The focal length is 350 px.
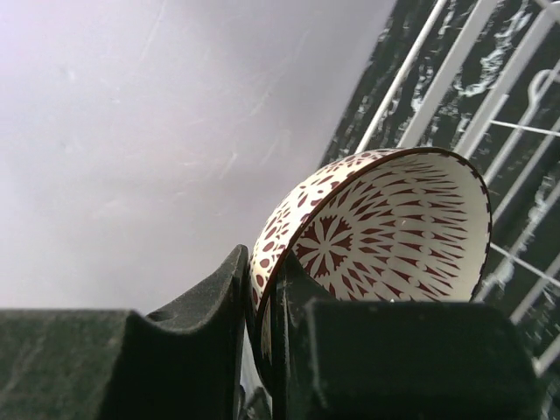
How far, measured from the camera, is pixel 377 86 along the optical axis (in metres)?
0.526

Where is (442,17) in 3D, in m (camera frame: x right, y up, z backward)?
(0.210, 0.253, -0.442)

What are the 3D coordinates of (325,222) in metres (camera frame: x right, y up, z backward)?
(0.023, -0.005, -0.175)

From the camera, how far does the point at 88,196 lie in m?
0.589

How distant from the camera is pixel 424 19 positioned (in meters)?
0.474

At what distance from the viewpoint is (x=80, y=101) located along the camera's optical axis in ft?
1.715

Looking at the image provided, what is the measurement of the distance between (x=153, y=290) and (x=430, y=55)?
63.8 cm

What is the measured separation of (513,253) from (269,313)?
248 mm

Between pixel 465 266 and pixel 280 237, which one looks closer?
pixel 280 237

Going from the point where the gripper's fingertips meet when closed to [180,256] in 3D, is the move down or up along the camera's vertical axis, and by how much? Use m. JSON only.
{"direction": "down", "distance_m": 0.070}

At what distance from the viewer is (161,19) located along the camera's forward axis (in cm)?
50.0

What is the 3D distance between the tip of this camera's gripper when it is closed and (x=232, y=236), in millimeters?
549

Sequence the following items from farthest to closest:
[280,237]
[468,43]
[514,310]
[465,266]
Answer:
1. [468,43]
2. [514,310]
3. [465,266]
4. [280,237]

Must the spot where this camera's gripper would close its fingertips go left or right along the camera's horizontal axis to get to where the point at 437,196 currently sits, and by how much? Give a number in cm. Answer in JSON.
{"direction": "right", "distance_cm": 8.3}

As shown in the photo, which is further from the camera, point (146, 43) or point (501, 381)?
point (146, 43)

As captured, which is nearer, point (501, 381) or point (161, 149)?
point (501, 381)

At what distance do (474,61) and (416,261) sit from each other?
30.7 centimetres

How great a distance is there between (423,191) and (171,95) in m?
0.488

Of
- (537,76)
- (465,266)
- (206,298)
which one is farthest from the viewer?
(537,76)

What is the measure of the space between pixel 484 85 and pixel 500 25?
0.220ft

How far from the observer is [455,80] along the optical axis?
1.273 ft

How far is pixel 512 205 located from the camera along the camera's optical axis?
0.944 ft

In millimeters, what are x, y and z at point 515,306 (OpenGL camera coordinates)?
(181, -72, -262)

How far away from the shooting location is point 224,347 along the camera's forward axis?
6.9 cm

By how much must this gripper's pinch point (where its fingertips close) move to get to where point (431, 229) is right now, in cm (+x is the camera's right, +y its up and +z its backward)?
(8.4, 0.9, -2.2)

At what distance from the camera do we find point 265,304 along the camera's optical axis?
0.108 meters

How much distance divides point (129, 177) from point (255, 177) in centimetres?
22.0
